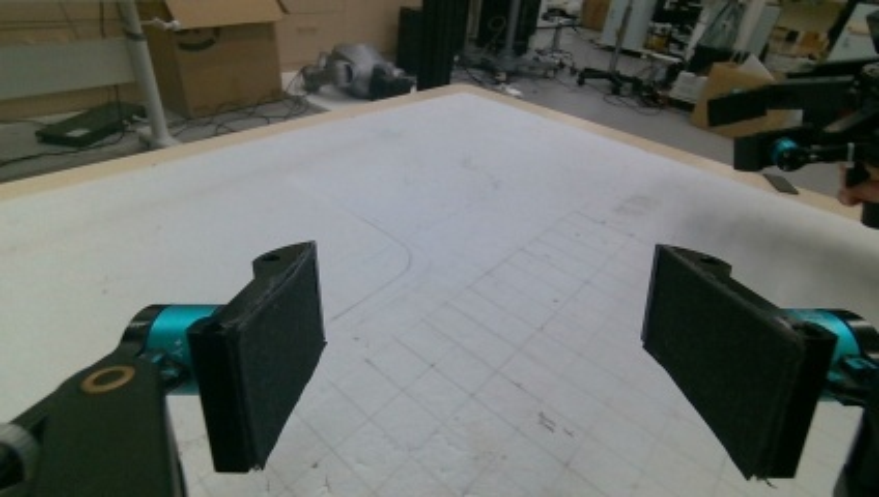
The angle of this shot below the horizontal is 34 degrees.
